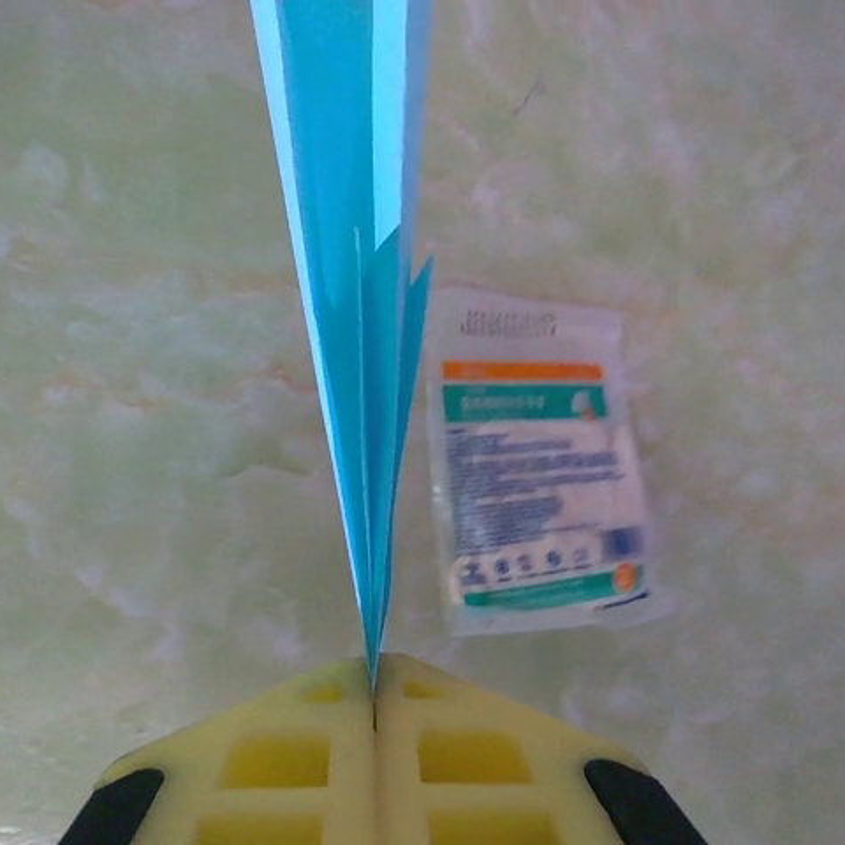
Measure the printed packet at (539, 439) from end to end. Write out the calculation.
Physical size ≈ 12.3 cm
Endpoints: (526, 300), (557, 628)
Size in pixels = √((557 - 526)² + (628 - 300)²) = 329 px
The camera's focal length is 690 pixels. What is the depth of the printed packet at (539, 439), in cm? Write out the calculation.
Distance = focal length · physical size / size in pixels = 690 · 12.3 / 329 = 25.8 cm
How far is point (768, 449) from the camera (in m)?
0.331
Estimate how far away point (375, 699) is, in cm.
7.8
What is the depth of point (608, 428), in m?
0.276
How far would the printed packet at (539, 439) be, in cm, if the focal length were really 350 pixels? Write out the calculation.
Distance = focal length · physical size / size in pixels = 350 · 12.3 / 329 = 13.1 cm
